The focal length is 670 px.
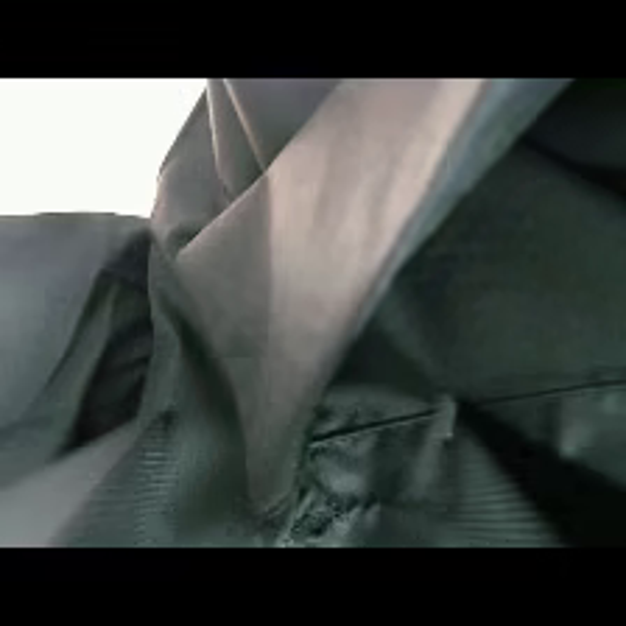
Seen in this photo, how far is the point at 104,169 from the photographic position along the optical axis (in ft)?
0.878

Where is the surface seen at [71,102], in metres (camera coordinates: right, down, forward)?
(-0.084, -0.084, 0.255)

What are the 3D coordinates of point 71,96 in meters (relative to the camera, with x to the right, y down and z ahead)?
(-0.084, -0.087, 0.255)

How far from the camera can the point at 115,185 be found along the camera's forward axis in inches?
10.70

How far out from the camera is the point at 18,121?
0.783 ft

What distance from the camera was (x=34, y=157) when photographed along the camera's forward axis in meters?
0.244

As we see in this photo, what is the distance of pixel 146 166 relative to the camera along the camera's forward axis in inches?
11.14

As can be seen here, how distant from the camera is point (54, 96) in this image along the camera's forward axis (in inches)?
9.81

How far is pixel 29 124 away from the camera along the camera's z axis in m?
0.242

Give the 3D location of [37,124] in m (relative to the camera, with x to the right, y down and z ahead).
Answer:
(-0.093, -0.073, 0.245)

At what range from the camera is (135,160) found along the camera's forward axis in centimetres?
27.9

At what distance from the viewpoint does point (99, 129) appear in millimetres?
265
